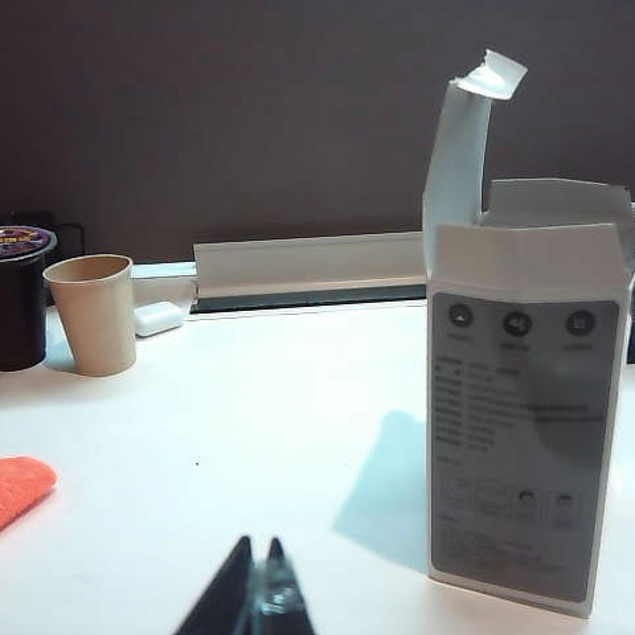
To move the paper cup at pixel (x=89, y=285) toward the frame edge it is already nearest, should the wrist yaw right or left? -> right
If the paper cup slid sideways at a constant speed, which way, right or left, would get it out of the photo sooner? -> left
